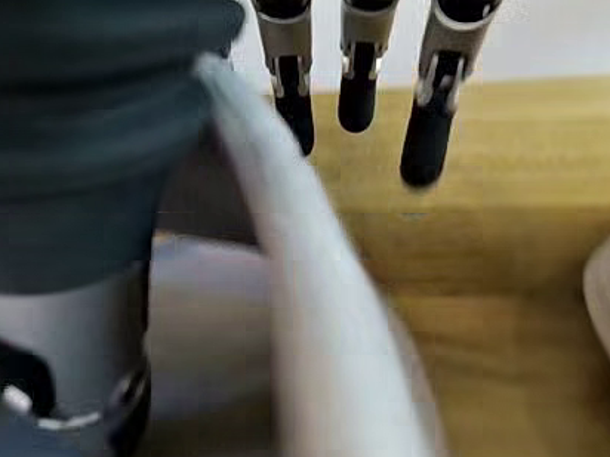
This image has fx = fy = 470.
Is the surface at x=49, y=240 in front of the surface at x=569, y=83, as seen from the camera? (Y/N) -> Y
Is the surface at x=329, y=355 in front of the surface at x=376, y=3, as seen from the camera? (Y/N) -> Y
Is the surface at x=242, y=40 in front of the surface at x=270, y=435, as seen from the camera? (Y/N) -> N
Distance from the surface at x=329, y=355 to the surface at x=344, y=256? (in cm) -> 1.5
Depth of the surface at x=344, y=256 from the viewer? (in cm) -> 7.1
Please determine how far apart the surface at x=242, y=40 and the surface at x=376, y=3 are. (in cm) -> 8.4
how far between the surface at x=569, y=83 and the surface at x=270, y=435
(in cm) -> 14.1
